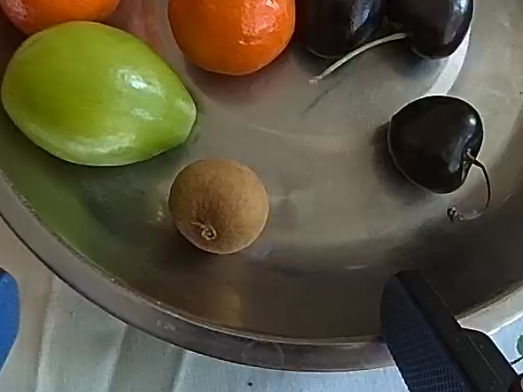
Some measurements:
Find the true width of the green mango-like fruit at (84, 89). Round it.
2 inches

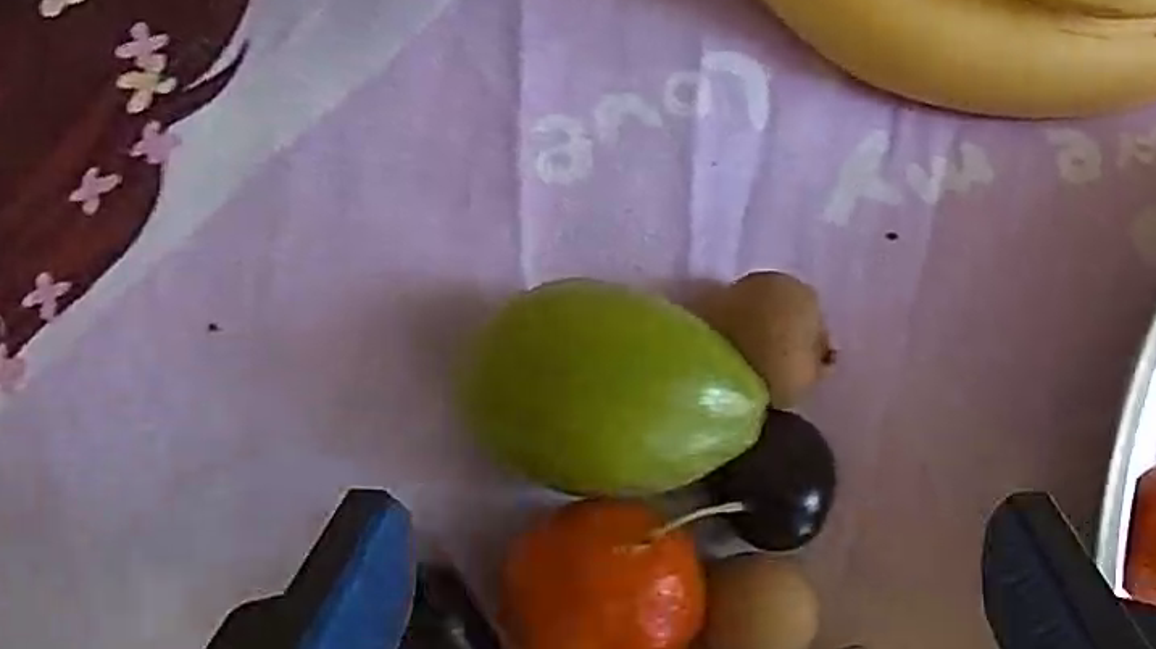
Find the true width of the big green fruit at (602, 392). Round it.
2 inches

